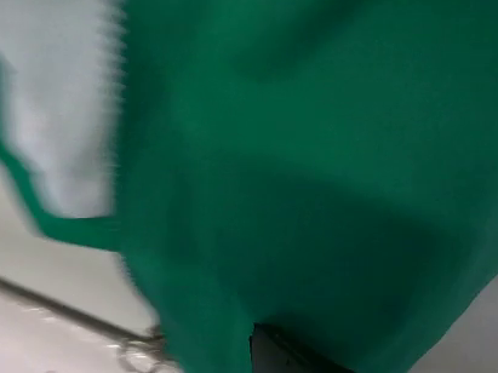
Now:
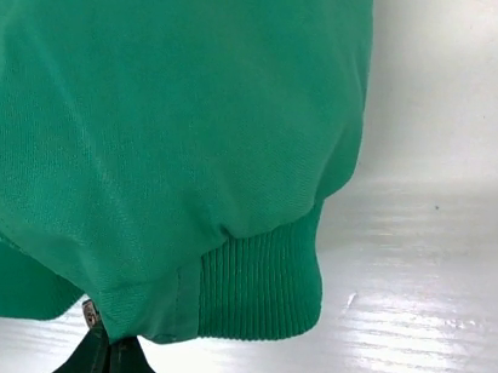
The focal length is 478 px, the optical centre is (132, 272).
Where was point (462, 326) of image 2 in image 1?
out of view
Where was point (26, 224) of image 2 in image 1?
moved
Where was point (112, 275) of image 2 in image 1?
moved
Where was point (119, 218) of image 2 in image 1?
moved
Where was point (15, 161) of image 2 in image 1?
moved
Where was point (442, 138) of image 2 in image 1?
out of view
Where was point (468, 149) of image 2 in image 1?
out of view
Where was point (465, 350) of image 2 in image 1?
out of view
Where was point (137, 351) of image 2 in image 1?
on the gripper
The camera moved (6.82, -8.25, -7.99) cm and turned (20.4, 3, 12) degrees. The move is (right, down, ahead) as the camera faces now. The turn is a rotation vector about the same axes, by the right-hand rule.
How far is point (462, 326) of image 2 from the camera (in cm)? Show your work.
Same point in image 1: out of view, so can't triangulate
Estimated depth ≈ 17.5 cm
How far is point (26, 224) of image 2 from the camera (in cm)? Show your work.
Same point in image 1: it moved, so can't triangulate
Estimated depth ≈ 12.8 cm
